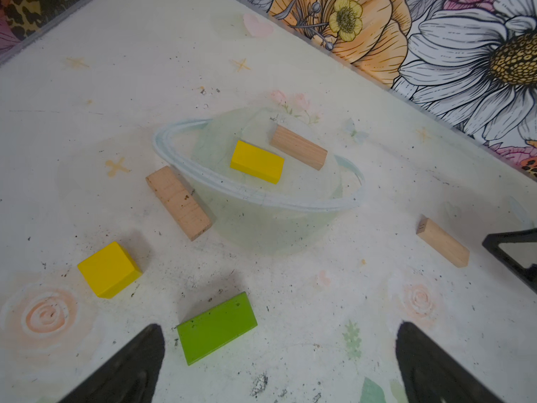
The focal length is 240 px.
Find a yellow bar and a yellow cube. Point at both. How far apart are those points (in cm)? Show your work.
Yellow bar: pixel (257, 162), depth ≈ 28.7 cm
Yellow cube: pixel (109, 269), depth ≈ 19.3 cm
Difference across the image ≈ 14.4 cm
Depth difference = 28.7 - 19.3 = 9.4 cm
Straight-line distance = √(difference across the image² + depth difference²) = √(14.4² + 9.4²) = 17.2 cm
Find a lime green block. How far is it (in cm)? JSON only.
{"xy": [216, 327], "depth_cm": 20.0}
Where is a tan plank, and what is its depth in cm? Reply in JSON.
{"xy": [443, 242], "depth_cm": 33.3}
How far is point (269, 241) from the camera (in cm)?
27.2
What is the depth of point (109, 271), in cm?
19.2
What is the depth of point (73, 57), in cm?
27.9
